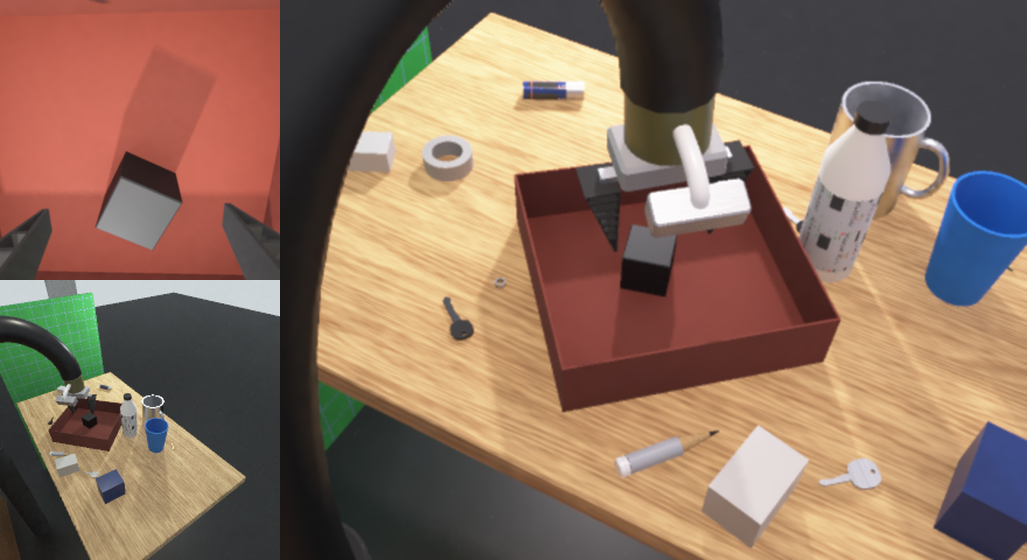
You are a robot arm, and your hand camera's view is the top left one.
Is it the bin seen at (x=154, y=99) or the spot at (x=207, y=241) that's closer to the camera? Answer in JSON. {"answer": "bin seen at (x=154, y=99)"}
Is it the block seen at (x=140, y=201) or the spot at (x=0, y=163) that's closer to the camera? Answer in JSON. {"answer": "block seen at (x=140, y=201)"}
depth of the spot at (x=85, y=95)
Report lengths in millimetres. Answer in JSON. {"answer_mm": 184}
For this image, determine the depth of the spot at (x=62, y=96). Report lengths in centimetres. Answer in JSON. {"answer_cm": 18.5}
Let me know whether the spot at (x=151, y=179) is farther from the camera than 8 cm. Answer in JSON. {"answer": true}
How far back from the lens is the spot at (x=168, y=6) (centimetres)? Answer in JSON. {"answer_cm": 14.4}
